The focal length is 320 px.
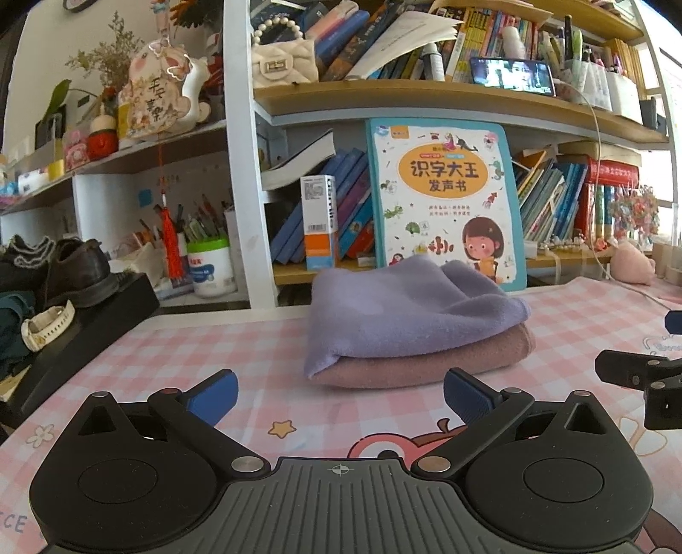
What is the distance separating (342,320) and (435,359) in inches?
3.15

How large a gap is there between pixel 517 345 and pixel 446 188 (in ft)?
0.943

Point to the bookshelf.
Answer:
[426, 98]

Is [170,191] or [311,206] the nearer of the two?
[311,206]

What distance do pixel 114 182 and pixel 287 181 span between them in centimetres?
49.4

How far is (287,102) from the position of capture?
437 mm

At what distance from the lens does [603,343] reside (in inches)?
10.27

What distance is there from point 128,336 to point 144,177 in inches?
20.12

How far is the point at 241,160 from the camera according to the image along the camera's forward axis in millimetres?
405

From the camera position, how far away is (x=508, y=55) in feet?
1.305

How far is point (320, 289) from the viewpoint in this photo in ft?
1.079

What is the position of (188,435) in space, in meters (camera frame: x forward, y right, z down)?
(0.068, -0.039, 0.036)

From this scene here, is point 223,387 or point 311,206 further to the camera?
point 311,206

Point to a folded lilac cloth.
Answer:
[410, 307]

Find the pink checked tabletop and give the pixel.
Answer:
(213, 349)

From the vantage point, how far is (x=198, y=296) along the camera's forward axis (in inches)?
21.06

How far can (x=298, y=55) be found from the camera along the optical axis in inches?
14.77

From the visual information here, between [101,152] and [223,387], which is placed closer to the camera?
[223,387]

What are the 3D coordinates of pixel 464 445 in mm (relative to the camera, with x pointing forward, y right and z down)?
(66, 29, 36)

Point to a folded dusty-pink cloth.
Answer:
(426, 363)

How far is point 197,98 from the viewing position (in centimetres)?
40.4
